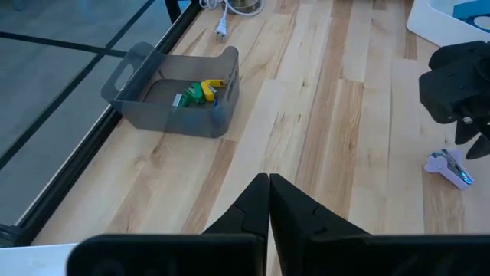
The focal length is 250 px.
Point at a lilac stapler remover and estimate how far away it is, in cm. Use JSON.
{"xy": [445, 161], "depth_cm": 31.9}
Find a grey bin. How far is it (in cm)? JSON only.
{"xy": [165, 73], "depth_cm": 48.7}
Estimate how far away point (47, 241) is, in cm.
33.8
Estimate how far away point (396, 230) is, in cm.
30.3
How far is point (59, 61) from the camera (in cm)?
202.3
